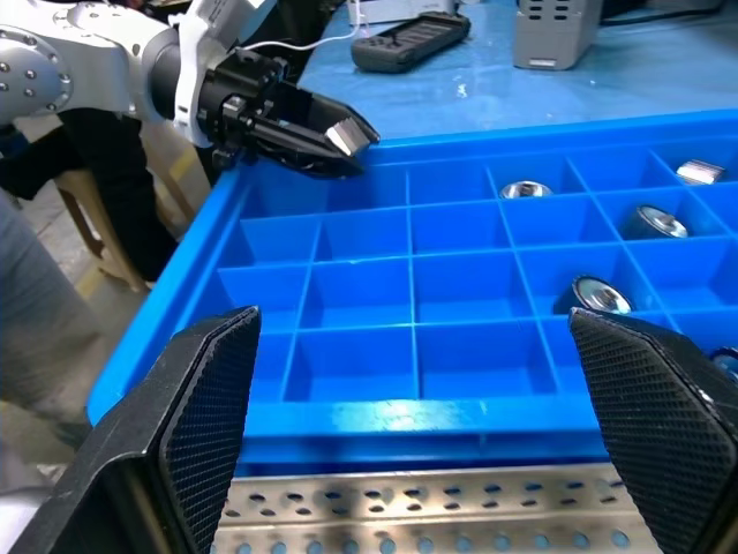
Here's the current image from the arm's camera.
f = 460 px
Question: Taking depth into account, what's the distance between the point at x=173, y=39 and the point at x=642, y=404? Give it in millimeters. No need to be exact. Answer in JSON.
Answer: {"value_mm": 324}

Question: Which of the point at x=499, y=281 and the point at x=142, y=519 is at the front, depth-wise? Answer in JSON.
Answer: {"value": "point at x=142, y=519"}

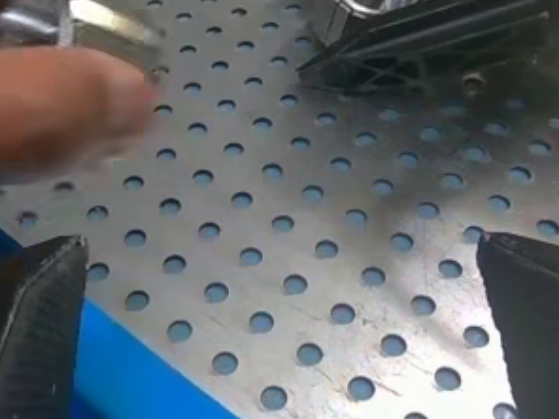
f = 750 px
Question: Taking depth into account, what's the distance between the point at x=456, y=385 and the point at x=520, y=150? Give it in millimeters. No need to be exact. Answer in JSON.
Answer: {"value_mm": 89}

